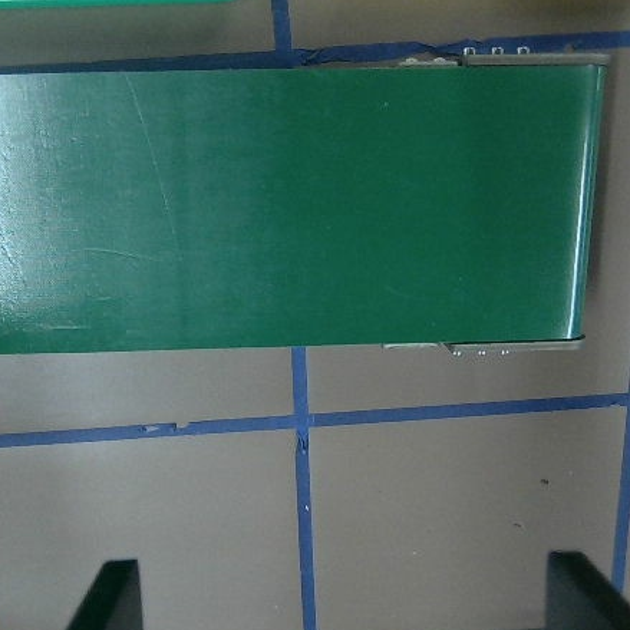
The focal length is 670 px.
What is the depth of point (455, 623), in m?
0.522
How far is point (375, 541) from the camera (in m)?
0.499
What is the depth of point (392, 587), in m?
0.511
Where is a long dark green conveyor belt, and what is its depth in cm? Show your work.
Pixel: (17, 214)
Endpoints: (212, 73), (219, 347)
Apparent size = √((219 - 212)² + (347 - 73)²) = 274 px
Actual size ≈ 14.6 cm
Distance = focal length · actual size / apparent size = 670 · 14.6 / 274 = 35.7 cm
